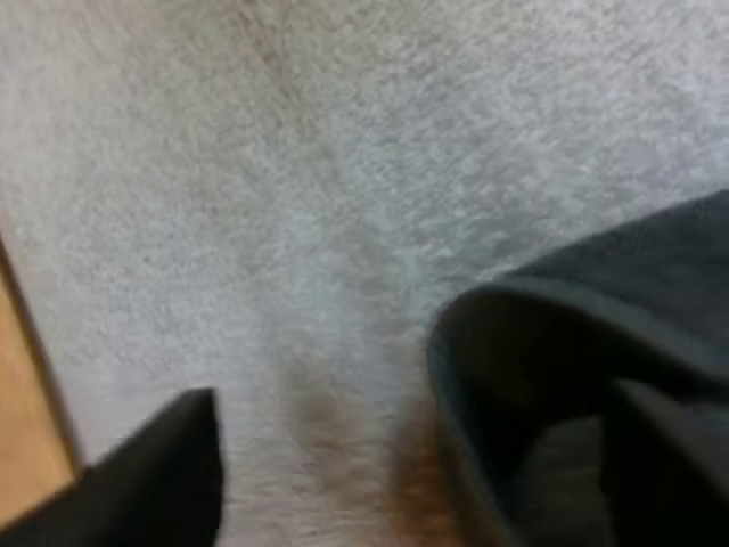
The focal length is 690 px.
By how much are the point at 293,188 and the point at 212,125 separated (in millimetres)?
35

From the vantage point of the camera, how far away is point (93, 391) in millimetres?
215

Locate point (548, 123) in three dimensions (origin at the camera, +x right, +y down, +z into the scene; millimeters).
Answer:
(55, -50, 217)

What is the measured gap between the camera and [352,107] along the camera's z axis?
0.224 meters

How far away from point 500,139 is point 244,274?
3.57 inches

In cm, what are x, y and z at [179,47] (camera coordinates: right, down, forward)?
(-6.5, -8.0, 23.5)

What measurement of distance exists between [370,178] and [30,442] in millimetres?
132

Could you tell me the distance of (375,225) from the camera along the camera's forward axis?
0.216m

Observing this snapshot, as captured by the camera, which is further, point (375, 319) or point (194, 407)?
point (375, 319)

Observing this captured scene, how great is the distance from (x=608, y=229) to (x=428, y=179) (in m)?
0.056

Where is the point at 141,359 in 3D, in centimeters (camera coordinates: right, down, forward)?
(-7.1, 2.3, 21.6)

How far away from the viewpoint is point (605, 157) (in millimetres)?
213

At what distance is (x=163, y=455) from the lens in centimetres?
8.8

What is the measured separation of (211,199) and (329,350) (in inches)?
2.46

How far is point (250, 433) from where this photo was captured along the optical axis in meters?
0.208

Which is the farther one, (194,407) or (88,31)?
(88,31)

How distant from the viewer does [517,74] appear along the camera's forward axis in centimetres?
22.0

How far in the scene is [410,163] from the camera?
0.219 metres

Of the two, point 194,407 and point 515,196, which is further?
point 515,196

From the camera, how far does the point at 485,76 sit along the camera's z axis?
0.221 metres

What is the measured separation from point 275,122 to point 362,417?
0.099 meters
